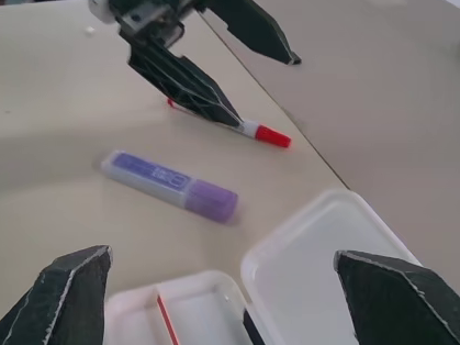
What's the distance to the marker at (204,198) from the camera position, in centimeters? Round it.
That's 33 cm.
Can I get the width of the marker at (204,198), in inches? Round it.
The marker at (204,198): about 1 in.
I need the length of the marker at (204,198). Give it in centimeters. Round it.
Around 11 cm long.
